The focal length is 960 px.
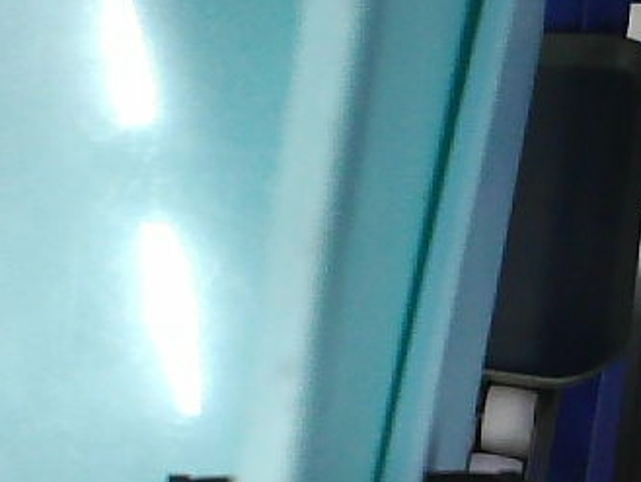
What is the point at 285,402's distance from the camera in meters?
0.072

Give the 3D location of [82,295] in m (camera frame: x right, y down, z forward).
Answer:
(-0.047, 0.011, 0.192)

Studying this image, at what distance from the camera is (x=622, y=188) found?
0.472 meters

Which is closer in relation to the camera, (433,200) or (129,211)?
(433,200)

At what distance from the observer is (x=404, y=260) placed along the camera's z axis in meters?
0.091

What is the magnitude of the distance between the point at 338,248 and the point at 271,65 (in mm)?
119

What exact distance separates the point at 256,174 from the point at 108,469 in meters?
0.064

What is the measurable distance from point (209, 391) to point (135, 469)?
0.021 m

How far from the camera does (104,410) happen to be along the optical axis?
18.8 cm

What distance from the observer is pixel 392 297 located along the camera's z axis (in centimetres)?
8.9

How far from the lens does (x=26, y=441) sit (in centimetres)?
19.2

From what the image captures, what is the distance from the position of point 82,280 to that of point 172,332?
0.071 ft

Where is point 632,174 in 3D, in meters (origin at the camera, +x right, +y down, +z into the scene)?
(0.154, -0.033, 0.475)

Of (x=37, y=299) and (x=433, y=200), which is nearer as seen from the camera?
(x=433, y=200)

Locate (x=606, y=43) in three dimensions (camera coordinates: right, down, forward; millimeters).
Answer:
(153, -105, 519)

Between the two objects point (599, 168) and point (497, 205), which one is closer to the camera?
point (497, 205)

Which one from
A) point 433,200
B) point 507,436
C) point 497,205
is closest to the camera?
point 433,200

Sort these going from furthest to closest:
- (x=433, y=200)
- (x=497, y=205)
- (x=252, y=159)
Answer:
(x=252, y=159), (x=497, y=205), (x=433, y=200)

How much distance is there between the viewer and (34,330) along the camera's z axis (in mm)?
192

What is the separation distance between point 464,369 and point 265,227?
7.4cm

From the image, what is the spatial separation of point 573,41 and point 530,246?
13.4 cm

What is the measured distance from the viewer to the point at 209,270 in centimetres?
18.6

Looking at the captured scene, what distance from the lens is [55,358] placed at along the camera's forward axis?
19.1cm
